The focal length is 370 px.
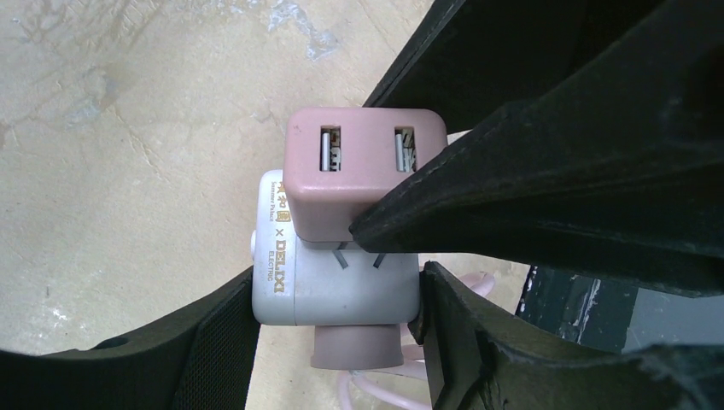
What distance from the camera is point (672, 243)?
0.193 feet

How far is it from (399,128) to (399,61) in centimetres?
1.6

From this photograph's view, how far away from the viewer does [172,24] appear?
26.0 cm

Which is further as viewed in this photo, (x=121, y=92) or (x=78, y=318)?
(x=121, y=92)

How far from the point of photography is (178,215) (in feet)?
0.808

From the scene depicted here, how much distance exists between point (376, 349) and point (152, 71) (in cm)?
24.5

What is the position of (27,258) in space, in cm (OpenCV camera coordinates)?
(-20.6, 3.0, 21.9)

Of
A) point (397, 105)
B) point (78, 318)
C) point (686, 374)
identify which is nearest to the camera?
point (686, 374)

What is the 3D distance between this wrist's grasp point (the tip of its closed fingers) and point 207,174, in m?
0.156

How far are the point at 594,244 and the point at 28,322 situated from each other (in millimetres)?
291

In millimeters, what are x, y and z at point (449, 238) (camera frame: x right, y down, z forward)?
(19, 7, 84)

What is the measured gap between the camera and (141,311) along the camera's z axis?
233 mm

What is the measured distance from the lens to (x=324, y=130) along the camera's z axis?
91mm

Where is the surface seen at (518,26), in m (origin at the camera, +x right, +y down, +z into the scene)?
(0.030, -0.036, 0.072)

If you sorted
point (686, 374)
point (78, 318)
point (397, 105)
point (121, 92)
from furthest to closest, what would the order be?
point (121, 92)
point (78, 318)
point (397, 105)
point (686, 374)

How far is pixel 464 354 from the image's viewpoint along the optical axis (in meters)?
0.093

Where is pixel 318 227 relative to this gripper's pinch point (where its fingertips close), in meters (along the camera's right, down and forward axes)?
(-0.005, -0.019, -0.048)

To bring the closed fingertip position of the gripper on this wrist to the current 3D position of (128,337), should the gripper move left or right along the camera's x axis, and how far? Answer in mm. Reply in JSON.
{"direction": "left", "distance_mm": 42}

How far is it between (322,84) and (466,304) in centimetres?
23.3

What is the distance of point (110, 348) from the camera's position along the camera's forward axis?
0.066 m

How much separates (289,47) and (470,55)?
23.9 cm

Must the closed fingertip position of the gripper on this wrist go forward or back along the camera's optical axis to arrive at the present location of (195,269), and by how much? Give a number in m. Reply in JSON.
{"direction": "forward", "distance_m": 0.097}

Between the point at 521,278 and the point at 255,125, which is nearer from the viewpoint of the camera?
the point at 255,125

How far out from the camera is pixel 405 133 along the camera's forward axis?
9.2 cm

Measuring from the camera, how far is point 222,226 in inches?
9.97

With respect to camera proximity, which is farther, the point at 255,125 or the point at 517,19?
the point at 255,125

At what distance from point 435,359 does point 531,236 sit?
5.9cm
